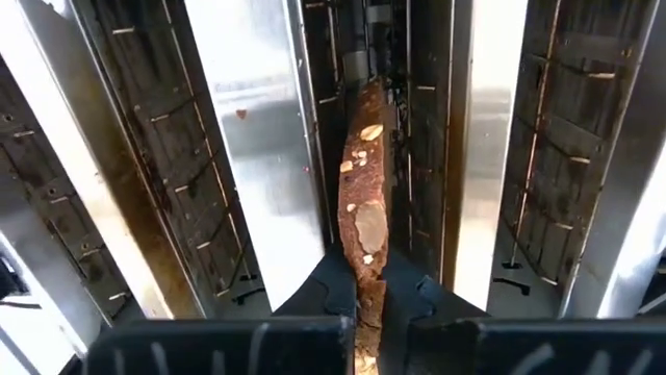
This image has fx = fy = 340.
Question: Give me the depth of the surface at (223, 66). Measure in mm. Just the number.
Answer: 71

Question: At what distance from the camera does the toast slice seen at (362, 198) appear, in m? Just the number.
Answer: 0.082

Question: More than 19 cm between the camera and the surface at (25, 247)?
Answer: no

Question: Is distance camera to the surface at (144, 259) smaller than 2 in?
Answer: no

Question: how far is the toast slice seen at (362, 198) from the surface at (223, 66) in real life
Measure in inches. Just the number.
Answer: 1.7

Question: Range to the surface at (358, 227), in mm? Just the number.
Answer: 81

